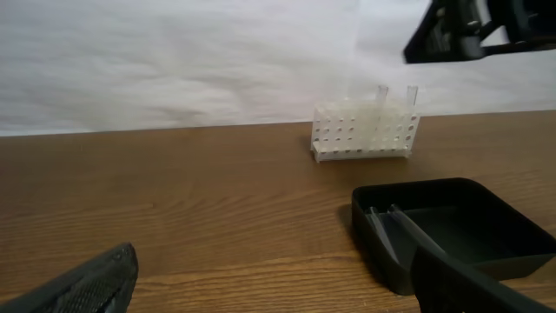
> How far should the end effector advance along its axis to be level with the rack at (366, 130), in m?
It's 0.381 meters.
> Can you tell me the distance from the gripper's fingers to the tray at (452, 230), in m?
Close to 0.348 meters.
> Give the horizontal offset in the image from the fingertips to the rack at (366, 130). [m]
0.148 meters to the right, more or less.
